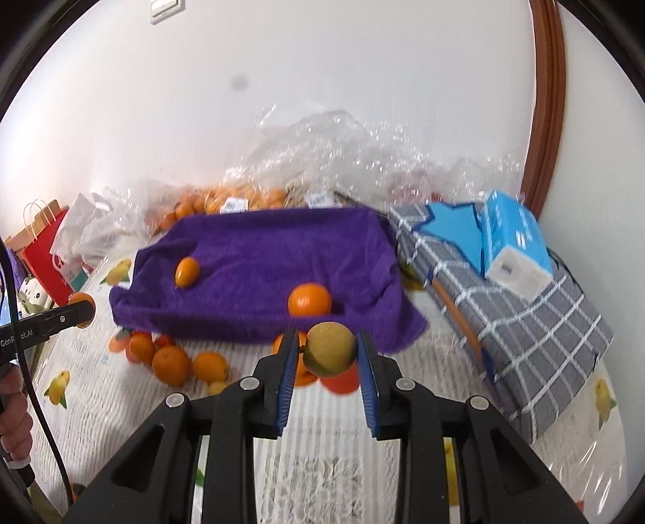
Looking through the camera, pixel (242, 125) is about 16.1 inches away.
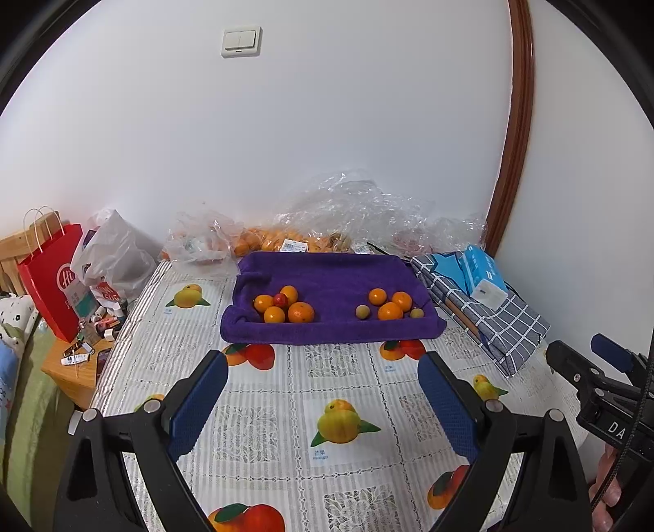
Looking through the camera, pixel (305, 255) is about 20.8 inches away.
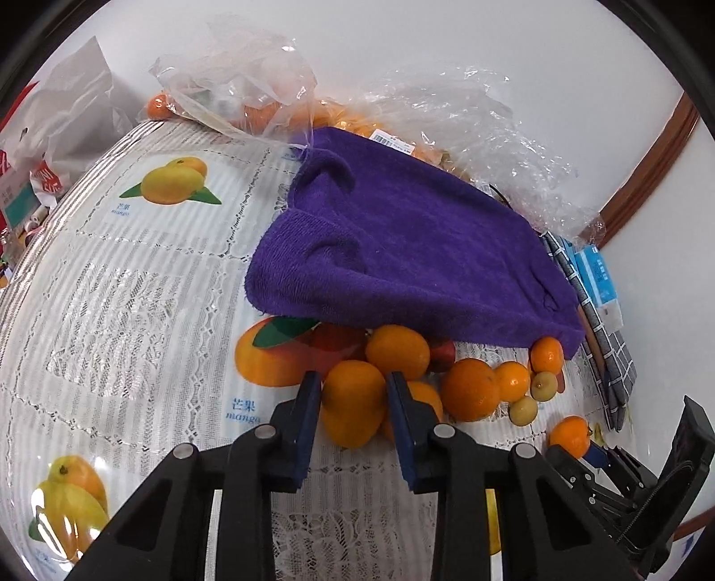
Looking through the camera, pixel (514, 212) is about 13.5 inches away.
